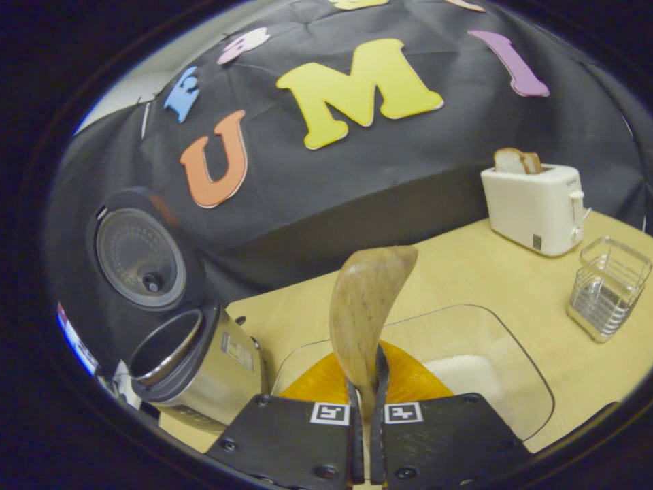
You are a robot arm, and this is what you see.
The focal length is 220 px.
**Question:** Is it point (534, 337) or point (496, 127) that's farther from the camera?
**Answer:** point (496, 127)

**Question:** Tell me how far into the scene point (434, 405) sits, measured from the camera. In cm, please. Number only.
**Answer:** 5.4

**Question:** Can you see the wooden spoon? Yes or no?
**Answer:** Yes

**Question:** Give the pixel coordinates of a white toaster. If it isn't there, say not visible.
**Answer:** (536, 207)

